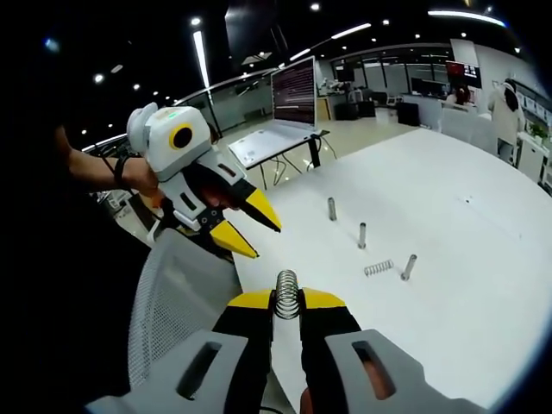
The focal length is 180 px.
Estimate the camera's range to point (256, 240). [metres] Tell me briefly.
The distance from the camera to point (256, 240) is 0.428 metres.
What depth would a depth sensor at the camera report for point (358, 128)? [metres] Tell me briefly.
The z-distance from the camera to point (358, 128) is 3.618 metres.
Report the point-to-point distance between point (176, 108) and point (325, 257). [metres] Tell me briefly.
The real-world distance between point (176, 108) and point (325, 257) is approximately 0.334 metres.
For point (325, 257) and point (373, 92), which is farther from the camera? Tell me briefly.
Of point (325, 257) and point (373, 92), the more remote from the camera is point (373, 92).
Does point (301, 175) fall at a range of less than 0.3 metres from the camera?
No
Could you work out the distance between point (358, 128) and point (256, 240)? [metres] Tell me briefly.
The actual distance between point (358, 128) and point (256, 240) is close to 4.146 metres.
